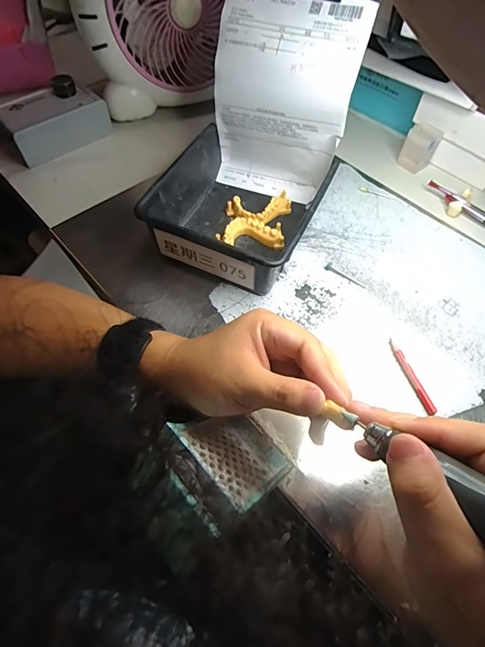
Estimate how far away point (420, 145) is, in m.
0.49
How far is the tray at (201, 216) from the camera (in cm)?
41.7
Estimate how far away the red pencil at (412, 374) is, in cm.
34.5
